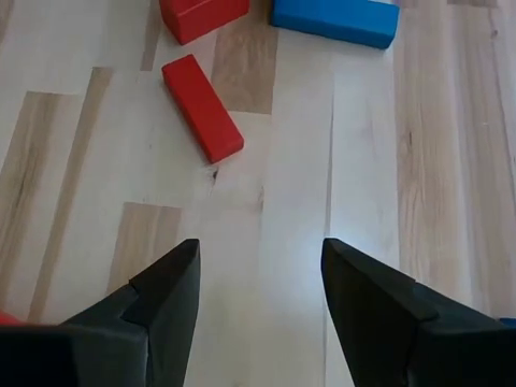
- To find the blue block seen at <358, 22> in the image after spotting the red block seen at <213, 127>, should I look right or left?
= right
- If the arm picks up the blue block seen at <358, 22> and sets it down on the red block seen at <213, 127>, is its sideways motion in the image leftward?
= yes
